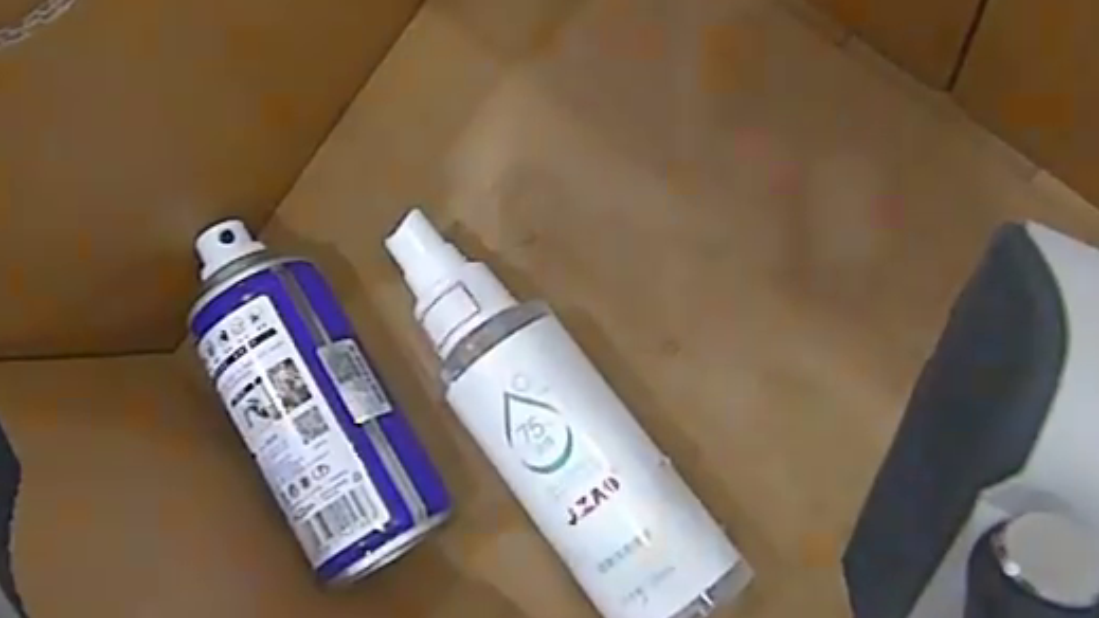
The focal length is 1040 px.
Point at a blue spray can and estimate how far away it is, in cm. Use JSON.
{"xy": [325, 434], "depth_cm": 28.6}
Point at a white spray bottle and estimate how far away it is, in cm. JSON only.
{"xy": [560, 458], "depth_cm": 26.4}
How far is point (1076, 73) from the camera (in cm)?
19.3
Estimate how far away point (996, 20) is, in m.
0.199
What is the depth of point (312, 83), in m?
0.321
